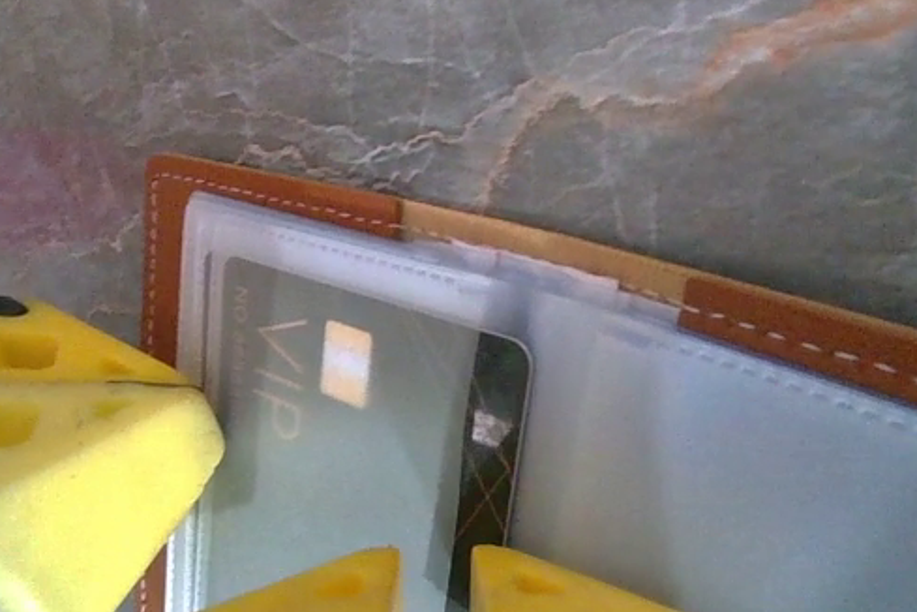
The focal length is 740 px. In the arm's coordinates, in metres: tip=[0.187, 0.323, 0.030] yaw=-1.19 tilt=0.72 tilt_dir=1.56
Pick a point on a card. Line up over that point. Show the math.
Card: at (338, 445)
Where the gripper would land: (474, 557)
Offset right in the image ≈ -0.025 m
Offset up in the image ≈ 0.009 m
Image right, in the arm's axes = (cos(yaw), sin(yaw)) = (cos(-1.19), sin(-1.19)) = (0.372, -0.928)
Image up, in the arm's axes = (-sin(yaw), cos(yaw)) = (0.928, 0.372)
Move = offset right × image right + offset up × image up = -0.025 × (0.372, -0.928) + 0.009 × (0.928, 0.372) = (-0.001, 0.027) m
Goal = tip + move = (0.187, 0.323) + (-0.001, 0.027) = (0.186, 0.350) m
Distance to move = √((-0.001)² + 0.027²) = 0.027 m
Lined up already (within 0.02 m)? 0.027 ≥ 0.02, so no
